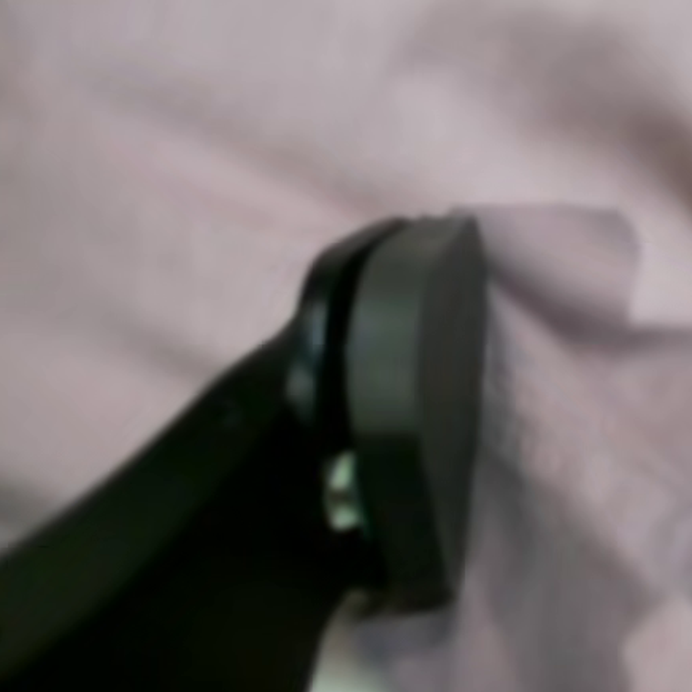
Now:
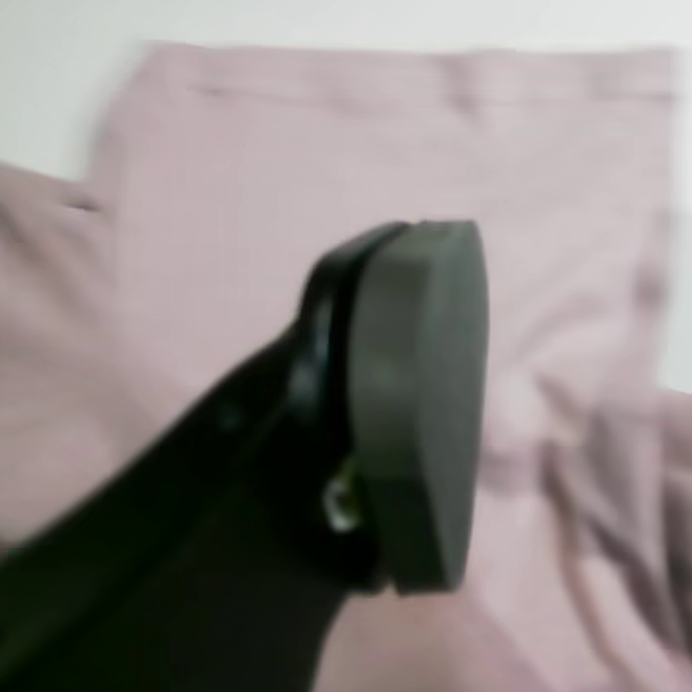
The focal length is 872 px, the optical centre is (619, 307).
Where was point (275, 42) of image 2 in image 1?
out of view
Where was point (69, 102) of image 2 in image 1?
out of view
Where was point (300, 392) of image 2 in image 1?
on the gripper
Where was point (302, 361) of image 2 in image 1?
on the gripper
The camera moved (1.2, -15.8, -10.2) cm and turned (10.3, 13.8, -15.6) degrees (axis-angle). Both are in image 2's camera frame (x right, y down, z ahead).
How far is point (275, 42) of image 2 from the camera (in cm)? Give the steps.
Same point in image 1: out of view, so can't triangulate
Depth ~ 24.6 cm
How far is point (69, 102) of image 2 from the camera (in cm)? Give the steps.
Same point in image 1: out of view, so can't triangulate
Depth ~ 24.2 cm
